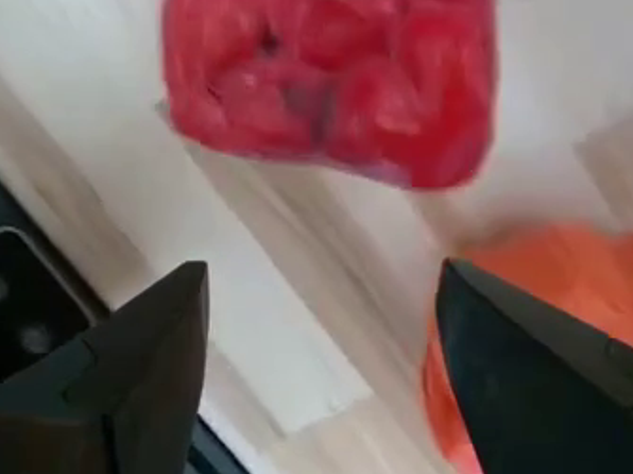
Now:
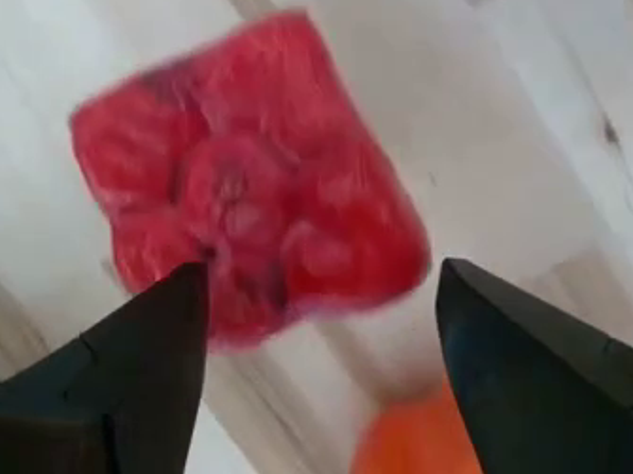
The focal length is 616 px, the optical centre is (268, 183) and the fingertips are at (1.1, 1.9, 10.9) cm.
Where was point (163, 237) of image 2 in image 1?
[233, 4]
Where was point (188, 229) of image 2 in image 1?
[263, 8]
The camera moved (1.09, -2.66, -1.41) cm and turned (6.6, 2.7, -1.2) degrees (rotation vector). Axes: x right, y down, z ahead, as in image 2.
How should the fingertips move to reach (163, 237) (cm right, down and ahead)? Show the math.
In image 1: (233, 4)
Lens distortion: small
Without the rotation = (233, 4) rotated by (-6.6, -2.7, 1.2) degrees = (208, 77)
Shift in y = 77 - 237 = -160 px
Pixels from centre = 77 - 183 = -106 px
Depth = (focal length * move down - pixels from centre * move ahead) / shift = (616 * (-2.66) - (-106) * (-1.41)) / (-160) = (-1638.56 - 149.46) / (-160) = -1788.02 / (-160) = 11.2 cm
Right of the camera = (x - centre x) * depth / focal length = (163 - 268) * 11.2 / 616 = -1.9 cm
Down from the camera = (y - centre y) * depth / focal length = (237 - 183) * 11.2 / 616 = 1.0 cm
Offset = (right, down, depth) - fingertips = (-1.9, 1.0, 11.2) - (1.1, 1.9, 10.9) = (-3.0, -0.9, 0.3) cm
Is that point where the fingertips would close? maybe
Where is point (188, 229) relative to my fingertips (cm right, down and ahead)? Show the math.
In image 1: (263, 8)
Lens distortion: small
Without the rotation = (263, 8) rotated by (-6.6, -2.7, 1.2) degrees = (237, 82)
Shift in y = 82 - 229 = -147 px
Pixels from centre = 82 - 183 = -101 px
Depth = (focal length * move down - pixels from centre * move ahead) / shift = (616 * (-2.66) - (-101) * (-1.41)) / (-147) = (-1638.56 - 142.41) / (-147) = -1780.97 / (-147) = 12.1 cm
Right of the camera = (x - centre x) * depth / focal length = (188 - 268) * 12.1 / 616 = -1.6 cm
Down from the camera = (y - centre y) * depth / focal length = (229 - 183) * 12.1 / 616 = 0.9 cm
Offset = (right, down, depth) - fingertips = (-1.6, 0.9, 12.1) - (1.1, 1.9, 10.9) = (-2.7, -1.0, 1.2) cm
Is that point where the fingertips would close? maybe
